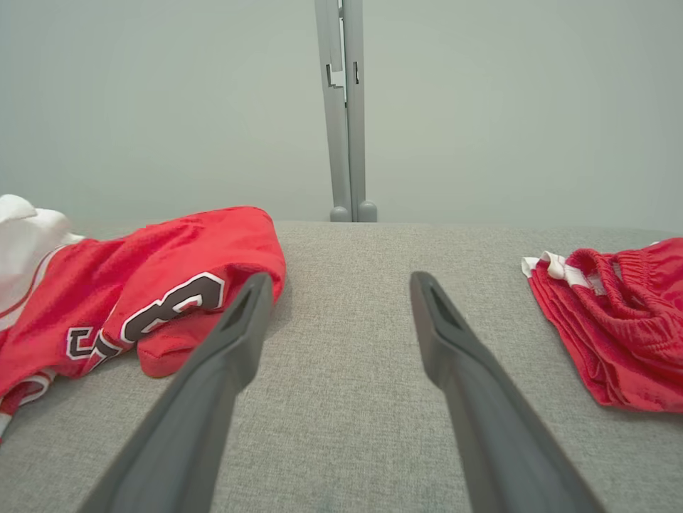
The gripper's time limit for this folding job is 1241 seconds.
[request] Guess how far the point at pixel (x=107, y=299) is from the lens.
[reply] 9.1in
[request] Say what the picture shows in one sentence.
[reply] Two gripper fingers reach over a grey fabric-like surface with a crumpled red and white garment on the left and a folded red one on the right.
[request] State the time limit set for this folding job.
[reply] 1241 seconds
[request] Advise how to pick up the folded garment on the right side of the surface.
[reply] Pinch several layers of the fabric firmly and lift slowly so it stays folded.
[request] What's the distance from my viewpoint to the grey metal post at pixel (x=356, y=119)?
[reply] 24.8in
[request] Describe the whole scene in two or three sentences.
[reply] A grey, textured surface holds a loosely bunched red and white garment with dark lettering on the left and a folded red garment with white trim on the right. Two dark grey gripper fingers extend in from the bottom edge with nothing between them. Behind the surface are pale, plain panels with grey metal uprights in the middle.
